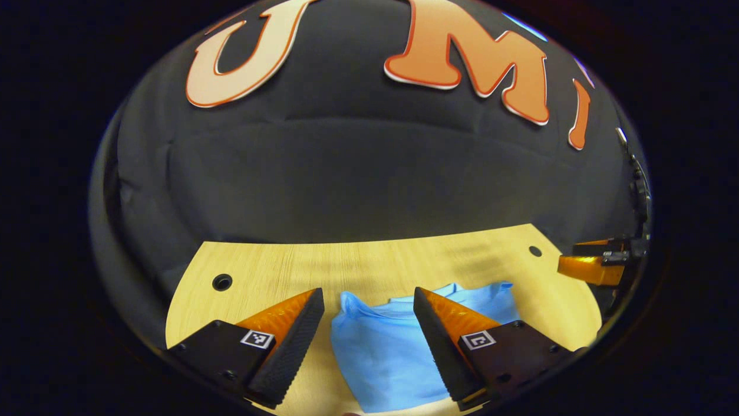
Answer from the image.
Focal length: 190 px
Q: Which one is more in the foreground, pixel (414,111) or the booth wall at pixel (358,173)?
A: Pixel (414,111).
